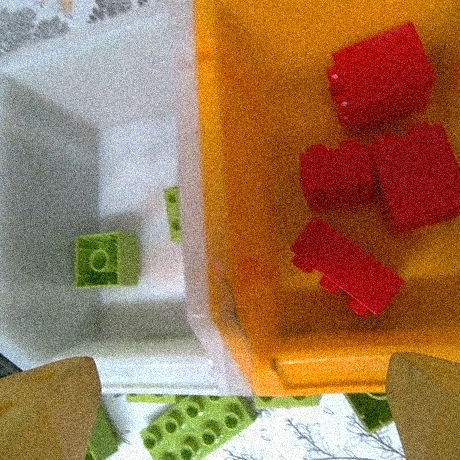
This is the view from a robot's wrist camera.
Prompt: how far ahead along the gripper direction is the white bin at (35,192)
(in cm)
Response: roughly 12.6 cm

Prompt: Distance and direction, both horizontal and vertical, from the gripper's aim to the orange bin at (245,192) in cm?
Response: right 0.3 cm; up 1.7 cm

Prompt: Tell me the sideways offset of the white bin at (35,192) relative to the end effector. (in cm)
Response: left 11.2 cm

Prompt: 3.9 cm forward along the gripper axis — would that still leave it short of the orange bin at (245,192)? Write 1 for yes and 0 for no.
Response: 1

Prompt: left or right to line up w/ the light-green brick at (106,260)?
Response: left

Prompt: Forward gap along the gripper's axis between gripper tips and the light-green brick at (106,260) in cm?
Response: roughly 13.0 cm

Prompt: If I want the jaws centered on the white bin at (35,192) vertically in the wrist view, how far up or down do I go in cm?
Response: up 0.4 cm

